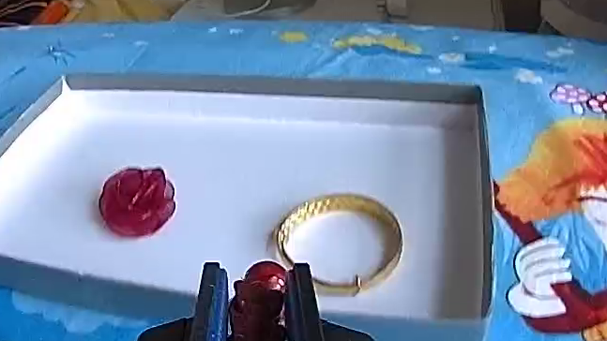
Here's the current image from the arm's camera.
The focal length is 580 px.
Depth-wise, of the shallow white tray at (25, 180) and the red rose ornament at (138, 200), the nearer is the red rose ornament.
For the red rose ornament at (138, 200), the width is 4.6cm.
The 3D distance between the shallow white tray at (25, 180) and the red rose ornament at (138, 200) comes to 10.9cm.
